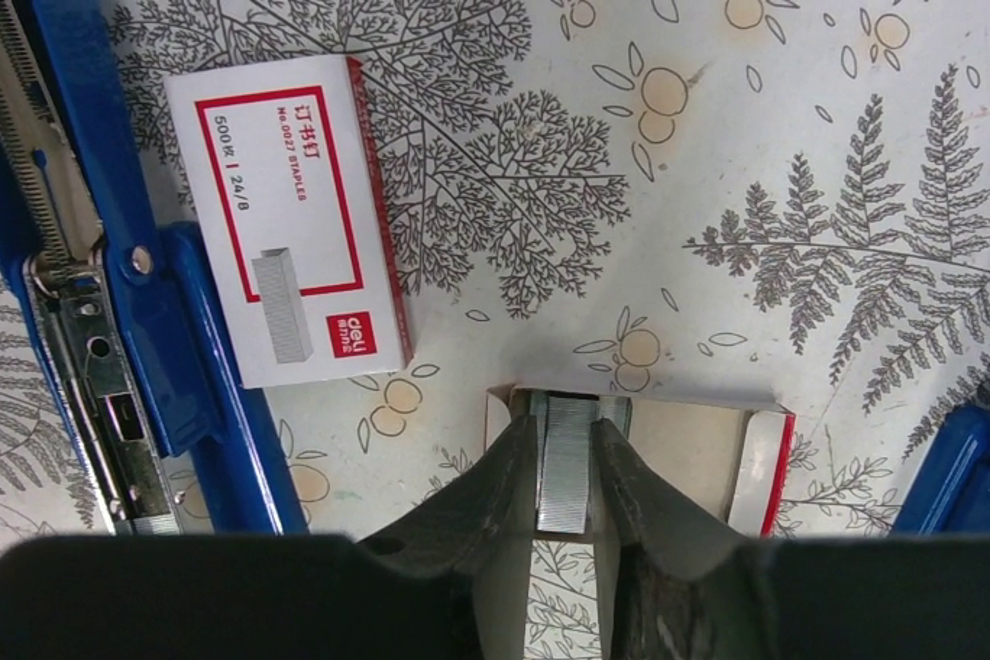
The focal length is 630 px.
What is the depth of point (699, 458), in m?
0.161
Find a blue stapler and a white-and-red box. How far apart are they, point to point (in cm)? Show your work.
Blue stapler: pixel (106, 275), depth ≈ 12.0 cm
White-and-red box: pixel (272, 126), depth ≈ 12.9 cm
Gap across the image ≈ 4.3 cm
Depth gap = 12.9 − 12.0 = 0.9 cm
Total distance = √(gap across the image² + depth gap²) = √(4.3² + 0.9²) = 4.4 cm
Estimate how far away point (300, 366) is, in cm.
14.4
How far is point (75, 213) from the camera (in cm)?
12.2
